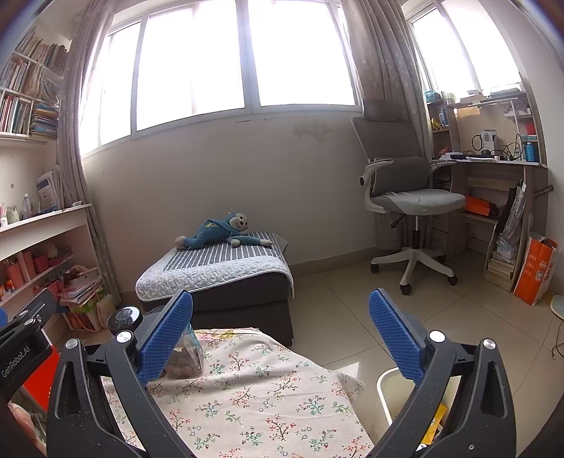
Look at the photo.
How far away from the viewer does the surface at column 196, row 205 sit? Around 119.3 cm.
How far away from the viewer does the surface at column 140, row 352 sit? Around 6.4 cm.
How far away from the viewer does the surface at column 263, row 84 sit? Around 113.8 cm.
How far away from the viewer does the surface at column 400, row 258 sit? Around 117.9 cm.
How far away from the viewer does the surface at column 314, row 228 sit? Around 136.4 cm.
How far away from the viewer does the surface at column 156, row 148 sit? Around 107.1 cm.
